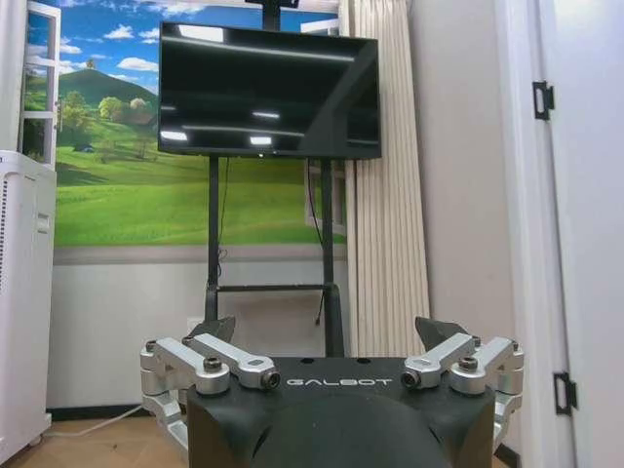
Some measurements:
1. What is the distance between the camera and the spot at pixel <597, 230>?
The spot at pixel <597, 230> has a depth from the camera of 43.6 in.
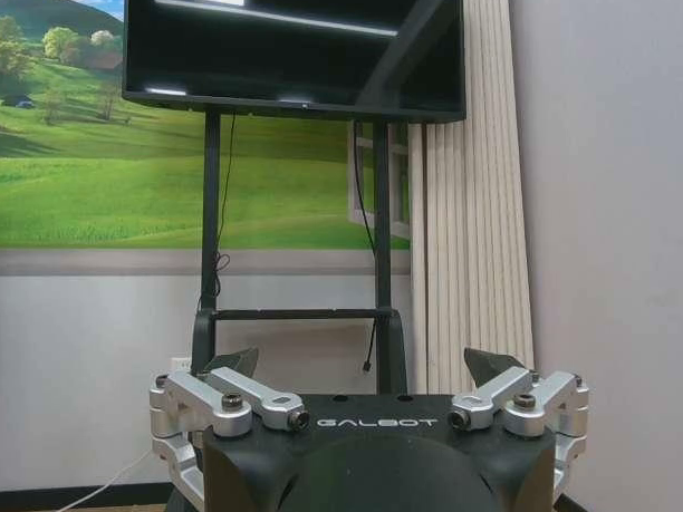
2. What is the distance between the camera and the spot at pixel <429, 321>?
The spot at pixel <429, 321> has a depth from the camera of 53.0 in.
